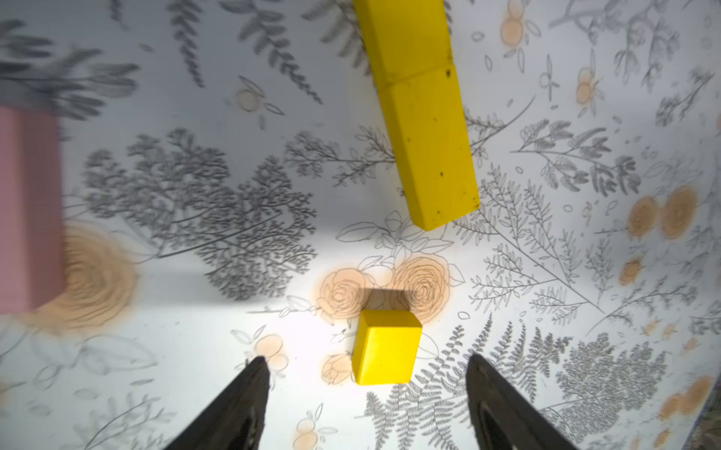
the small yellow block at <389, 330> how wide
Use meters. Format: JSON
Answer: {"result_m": 0.032}
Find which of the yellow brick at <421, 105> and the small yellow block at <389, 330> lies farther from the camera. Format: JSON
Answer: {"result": "small yellow block"}
